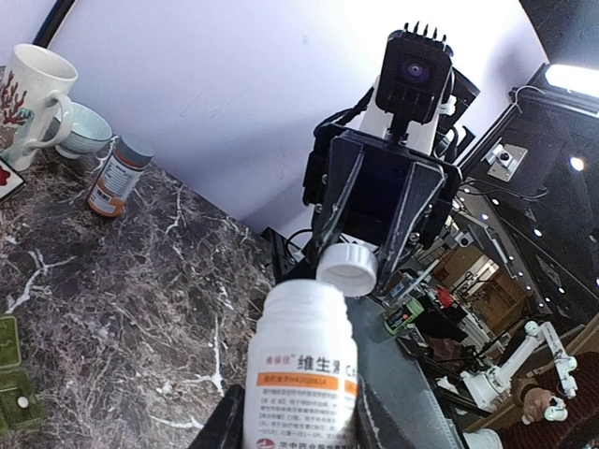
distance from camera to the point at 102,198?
approximately 36.2 centimetres

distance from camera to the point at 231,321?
approximately 42.0 centimetres

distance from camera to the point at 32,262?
approximately 24.5 centimetres

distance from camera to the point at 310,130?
approximately 69.3 centimetres

